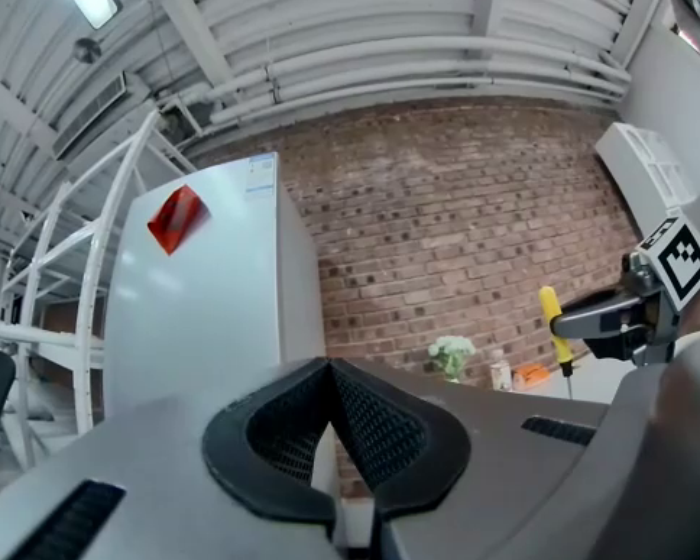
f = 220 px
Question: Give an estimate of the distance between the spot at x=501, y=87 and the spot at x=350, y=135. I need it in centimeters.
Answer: 125.9cm.

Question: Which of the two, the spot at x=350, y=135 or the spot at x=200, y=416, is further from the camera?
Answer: The spot at x=350, y=135.

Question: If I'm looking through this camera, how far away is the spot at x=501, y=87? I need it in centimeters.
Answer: 111.1cm.

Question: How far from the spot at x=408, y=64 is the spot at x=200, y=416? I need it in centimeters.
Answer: 179.7cm.

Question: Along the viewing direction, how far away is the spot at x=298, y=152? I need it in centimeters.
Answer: 119.4cm.

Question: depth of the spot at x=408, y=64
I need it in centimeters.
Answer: 95.5cm.

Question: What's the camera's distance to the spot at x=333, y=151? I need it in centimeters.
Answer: 117.0cm.

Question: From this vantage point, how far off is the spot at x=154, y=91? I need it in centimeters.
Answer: 91.3cm.

